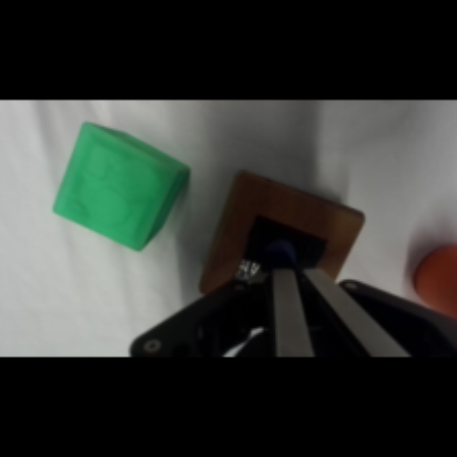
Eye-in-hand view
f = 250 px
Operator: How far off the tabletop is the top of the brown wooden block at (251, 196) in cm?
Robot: 3.9
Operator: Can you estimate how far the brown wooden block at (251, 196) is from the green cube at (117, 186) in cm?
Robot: 7.9
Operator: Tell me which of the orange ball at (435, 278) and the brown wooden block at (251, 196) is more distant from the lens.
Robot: orange ball
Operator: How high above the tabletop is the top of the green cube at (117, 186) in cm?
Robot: 5.3
